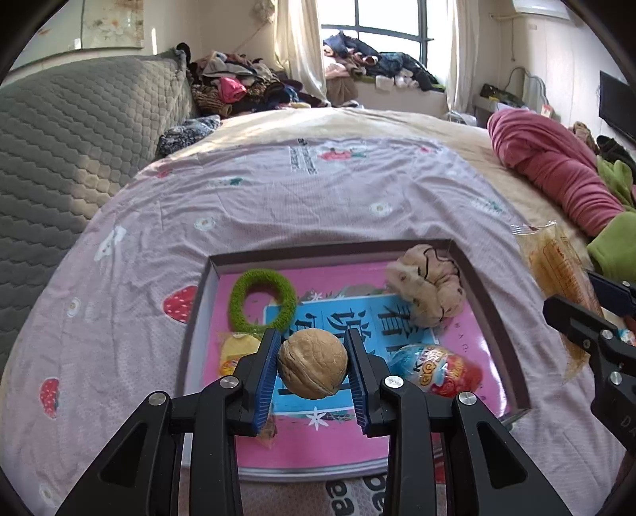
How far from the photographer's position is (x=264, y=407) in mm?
77

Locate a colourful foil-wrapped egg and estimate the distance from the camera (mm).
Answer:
(435,369), 150 mm

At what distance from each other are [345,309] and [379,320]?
0.120ft

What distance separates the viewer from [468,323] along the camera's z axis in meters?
0.224

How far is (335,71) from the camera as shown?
1.746m

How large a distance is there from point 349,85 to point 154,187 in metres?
2.287

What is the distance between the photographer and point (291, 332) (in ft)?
0.769

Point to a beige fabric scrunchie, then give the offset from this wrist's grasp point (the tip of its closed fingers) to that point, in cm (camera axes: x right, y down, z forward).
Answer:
(427, 284), offset (10.1, -2.4, 7.2)

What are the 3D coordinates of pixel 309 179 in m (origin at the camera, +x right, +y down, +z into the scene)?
(-0.008, -0.174, 0.438)

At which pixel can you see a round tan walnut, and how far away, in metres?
(313, 363), 0.096 metres

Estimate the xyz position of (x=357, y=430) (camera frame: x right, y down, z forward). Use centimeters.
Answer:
(3.5, 12.8, 16.7)

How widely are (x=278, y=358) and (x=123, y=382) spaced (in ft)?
0.722

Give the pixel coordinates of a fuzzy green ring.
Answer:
(262,301)

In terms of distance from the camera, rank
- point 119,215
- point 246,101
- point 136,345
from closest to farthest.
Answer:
point 136,345 → point 119,215 → point 246,101

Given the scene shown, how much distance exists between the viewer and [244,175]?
1.542ft

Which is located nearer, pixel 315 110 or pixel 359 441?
pixel 359 441

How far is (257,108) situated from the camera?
4.297 feet

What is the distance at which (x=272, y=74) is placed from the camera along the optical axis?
143.0 cm

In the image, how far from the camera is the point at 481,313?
0.222 m

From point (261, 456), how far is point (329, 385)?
4.98 inches

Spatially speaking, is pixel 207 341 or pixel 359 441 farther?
pixel 207 341
